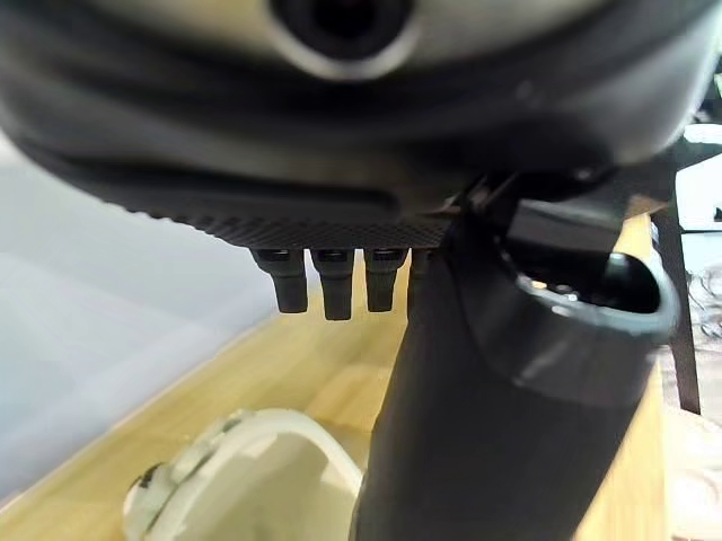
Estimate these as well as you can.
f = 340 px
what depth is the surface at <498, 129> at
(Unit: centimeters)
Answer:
About 4.8 cm.
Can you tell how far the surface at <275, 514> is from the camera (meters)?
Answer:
Somewhere near 0.156 m.
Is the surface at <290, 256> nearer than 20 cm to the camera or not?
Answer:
yep
